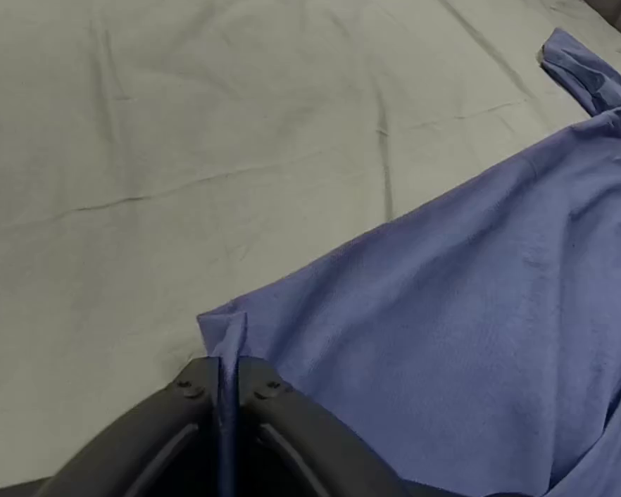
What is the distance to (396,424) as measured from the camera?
14.9cm

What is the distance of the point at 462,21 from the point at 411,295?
1.136 ft

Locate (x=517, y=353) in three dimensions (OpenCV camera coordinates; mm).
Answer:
(97, 50, 171)

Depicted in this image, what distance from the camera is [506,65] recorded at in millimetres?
338

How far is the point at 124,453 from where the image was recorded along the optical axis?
0.220ft

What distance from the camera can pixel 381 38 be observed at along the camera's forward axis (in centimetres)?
30.5

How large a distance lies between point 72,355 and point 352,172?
6.55 inches

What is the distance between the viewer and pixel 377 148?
233 millimetres

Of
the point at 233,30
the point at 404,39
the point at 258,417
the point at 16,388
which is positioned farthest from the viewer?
the point at 404,39

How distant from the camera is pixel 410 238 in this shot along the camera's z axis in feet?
0.613

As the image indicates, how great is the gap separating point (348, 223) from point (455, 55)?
8.93 inches

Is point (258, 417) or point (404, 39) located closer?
point (258, 417)

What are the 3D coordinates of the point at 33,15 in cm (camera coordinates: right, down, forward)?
(-22.4, -19.1, 23.5)

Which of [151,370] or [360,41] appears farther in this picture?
[360,41]

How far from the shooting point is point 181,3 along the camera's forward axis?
0.904 feet

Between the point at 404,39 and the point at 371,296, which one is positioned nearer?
the point at 371,296

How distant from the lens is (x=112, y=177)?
0.181 m

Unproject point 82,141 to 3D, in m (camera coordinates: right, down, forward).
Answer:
(-0.123, -0.057, 0.187)

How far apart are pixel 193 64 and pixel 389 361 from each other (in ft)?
0.702

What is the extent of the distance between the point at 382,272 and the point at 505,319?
0.067 metres

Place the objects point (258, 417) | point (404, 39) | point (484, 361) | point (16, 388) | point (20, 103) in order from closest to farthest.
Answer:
1. point (258, 417)
2. point (16, 388)
3. point (484, 361)
4. point (20, 103)
5. point (404, 39)

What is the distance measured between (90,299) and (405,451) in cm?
14.1

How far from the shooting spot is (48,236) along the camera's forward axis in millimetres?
157
